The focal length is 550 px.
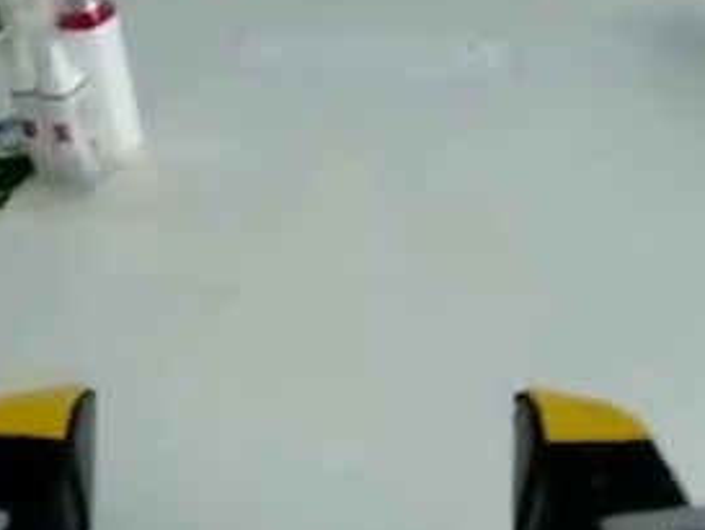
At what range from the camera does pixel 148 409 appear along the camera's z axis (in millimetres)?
243

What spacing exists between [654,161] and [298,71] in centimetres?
35.1

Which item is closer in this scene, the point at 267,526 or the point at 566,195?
the point at 267,526

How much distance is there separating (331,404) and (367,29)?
19.33 inches

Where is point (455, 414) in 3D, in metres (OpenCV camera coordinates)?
(0.049, 0.073, 0.248)

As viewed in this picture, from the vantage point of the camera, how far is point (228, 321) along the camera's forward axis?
286mm

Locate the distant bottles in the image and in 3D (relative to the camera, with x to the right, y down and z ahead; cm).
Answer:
(68, 78), at (-19.3, -12.1, 31.3)

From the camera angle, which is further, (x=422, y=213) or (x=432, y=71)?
(x=432, y=71)

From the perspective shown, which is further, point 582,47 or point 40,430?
point 582,47

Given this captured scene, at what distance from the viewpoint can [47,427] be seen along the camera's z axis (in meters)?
0.088

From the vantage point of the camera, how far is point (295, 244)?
1.087 ft

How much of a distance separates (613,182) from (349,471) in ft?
0.963

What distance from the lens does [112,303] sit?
0.952ft

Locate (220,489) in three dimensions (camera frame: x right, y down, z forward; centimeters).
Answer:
(-5.4, 10.1, 21.8)

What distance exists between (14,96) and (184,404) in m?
0.258

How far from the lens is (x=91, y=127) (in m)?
0.347

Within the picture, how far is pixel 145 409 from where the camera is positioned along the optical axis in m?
0.243

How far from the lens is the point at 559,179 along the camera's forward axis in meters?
0.383
